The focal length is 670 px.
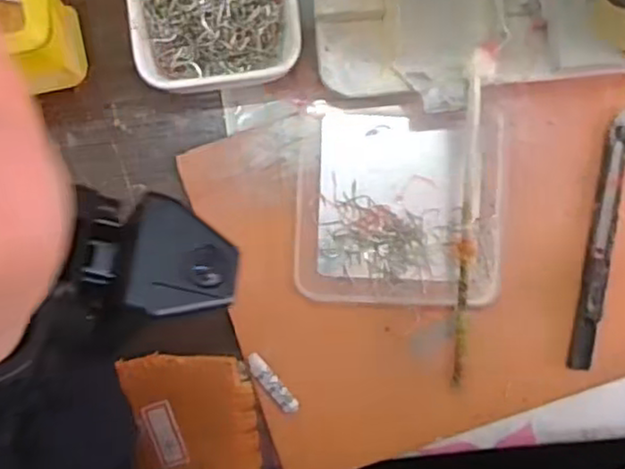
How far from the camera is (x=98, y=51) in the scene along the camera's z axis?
0.360 meters

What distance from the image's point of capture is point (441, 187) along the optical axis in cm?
35.8

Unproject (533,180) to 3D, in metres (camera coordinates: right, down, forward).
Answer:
(0.115, -0.028, 0.361)

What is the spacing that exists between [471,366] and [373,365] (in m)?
0.051

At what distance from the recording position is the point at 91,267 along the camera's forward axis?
0.174 metres

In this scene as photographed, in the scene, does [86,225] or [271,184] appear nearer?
[86,225]

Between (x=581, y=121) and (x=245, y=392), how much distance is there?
22.5cm

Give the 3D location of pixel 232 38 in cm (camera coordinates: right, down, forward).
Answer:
(-4.1, -9.9, 34.5)

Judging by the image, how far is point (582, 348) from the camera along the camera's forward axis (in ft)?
1.170

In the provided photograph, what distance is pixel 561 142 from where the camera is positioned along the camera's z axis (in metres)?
0.361

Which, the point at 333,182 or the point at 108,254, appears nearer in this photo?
the point at 108,254

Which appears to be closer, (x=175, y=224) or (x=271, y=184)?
(x=175, y=224)

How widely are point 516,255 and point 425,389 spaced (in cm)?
8.5

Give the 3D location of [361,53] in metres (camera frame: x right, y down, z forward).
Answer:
(0.024, -0.090, 0.342)

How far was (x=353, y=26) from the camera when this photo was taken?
340mm

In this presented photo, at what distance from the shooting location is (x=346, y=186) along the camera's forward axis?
1.172 feet

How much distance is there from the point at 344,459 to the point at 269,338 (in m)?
0.075

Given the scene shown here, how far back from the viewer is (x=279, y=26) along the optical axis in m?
0.348

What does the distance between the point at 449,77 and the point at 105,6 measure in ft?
0.611

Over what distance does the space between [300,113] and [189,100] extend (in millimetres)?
62

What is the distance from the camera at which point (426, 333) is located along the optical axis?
14.02 inches
